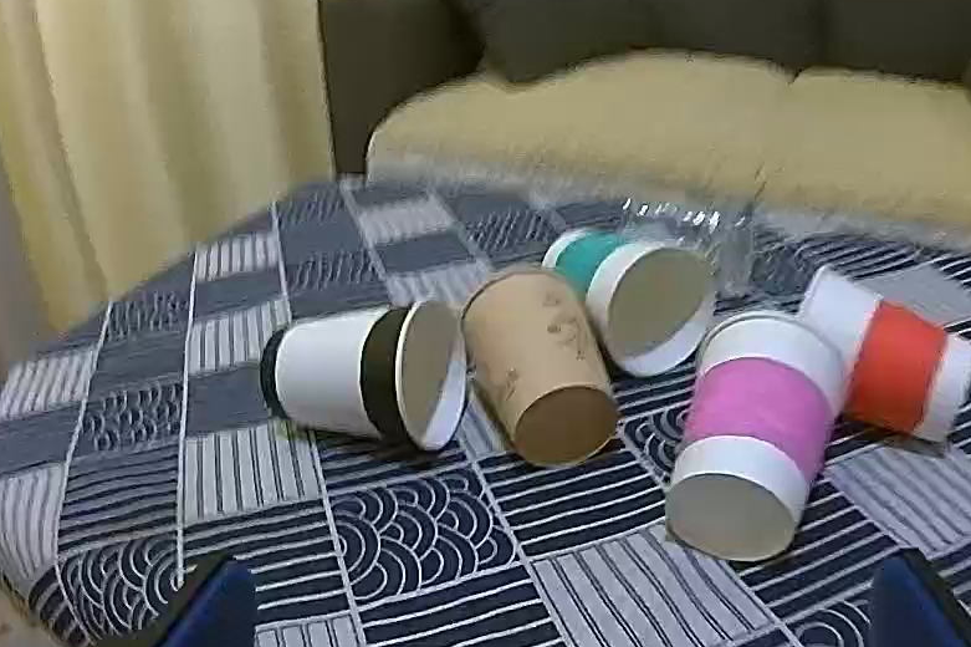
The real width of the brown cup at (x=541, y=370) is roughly 2.4 in.
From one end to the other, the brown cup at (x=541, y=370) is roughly 4.1 in.
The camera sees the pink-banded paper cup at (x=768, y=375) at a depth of 12.2 in.
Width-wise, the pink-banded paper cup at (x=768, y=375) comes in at 2.3 in.
